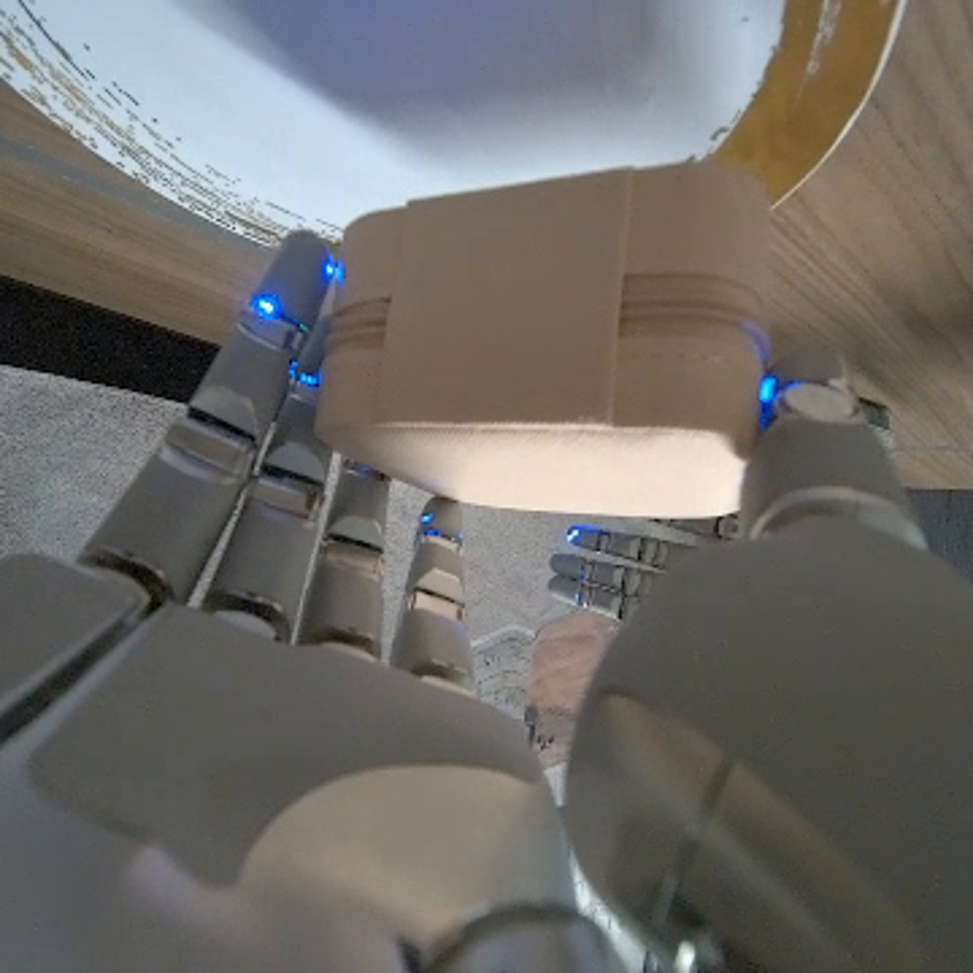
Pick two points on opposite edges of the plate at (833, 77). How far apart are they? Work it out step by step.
True size ≈ 25.8 cm
Opposite edges: (55, 121), (852, 121)
Size in the image = 852 - 55 = 797 px
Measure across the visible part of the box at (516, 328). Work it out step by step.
True size ≈ 8.0 cm
Opposite edges: (334, 316), (752, 344)
Size in the image = √((752 - 334)² + (344 - 316)²) = 419 px
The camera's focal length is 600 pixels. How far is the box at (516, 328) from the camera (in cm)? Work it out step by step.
Depth = focal length × true size / size in the image = 600 × 8.0 / 419 = 11.5 cm
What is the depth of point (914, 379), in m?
0.374
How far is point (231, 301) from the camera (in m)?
0.434
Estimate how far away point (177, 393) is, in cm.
53.1
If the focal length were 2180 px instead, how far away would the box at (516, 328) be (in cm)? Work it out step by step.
Depth = focal length × true size / size in the image = 2180 × 8.0 / 419 = 41.6 cm
